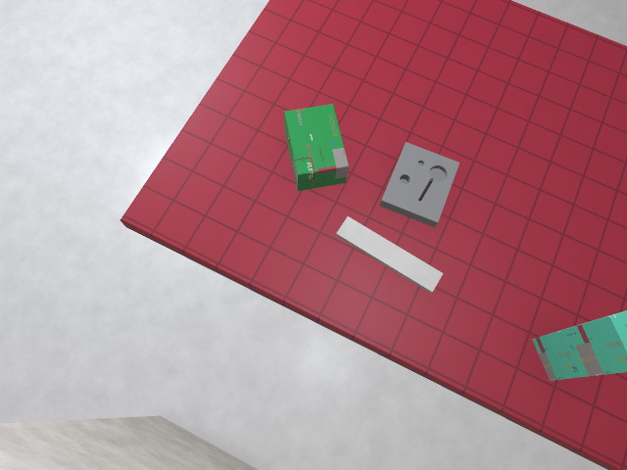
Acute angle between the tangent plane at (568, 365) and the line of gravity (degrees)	0
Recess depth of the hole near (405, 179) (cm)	1.4
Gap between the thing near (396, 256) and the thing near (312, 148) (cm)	5.0
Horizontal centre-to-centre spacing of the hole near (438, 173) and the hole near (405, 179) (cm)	4.6
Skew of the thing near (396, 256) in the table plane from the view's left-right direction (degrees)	33
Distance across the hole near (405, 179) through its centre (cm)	1.4
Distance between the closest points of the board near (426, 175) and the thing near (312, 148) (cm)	5.4
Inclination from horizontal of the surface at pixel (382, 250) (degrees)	0
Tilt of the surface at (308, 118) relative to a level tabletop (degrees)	0
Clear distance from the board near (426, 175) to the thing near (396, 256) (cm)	3.9
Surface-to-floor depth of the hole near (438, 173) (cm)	0.8
